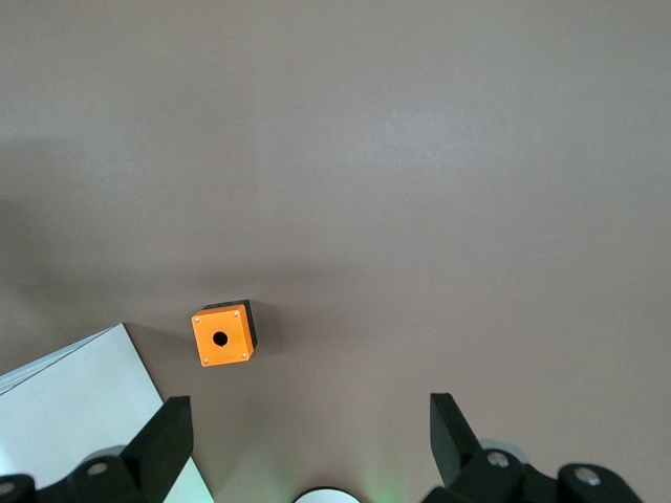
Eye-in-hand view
> What's the depth to the spot at pixel [384, 391], in m? A rough figure will do.
0.66 m
> What's the depth to the orange cube at pixel [222, 337], in m? A rough figure will do.
0.59 m
> What's the depth to the spot at pixel [108, 460], in m? A rough figure will do.
0.10 m
> What's the depth to the spot at pixel [483, 450], in m? A rough figure will do.
0.11 m
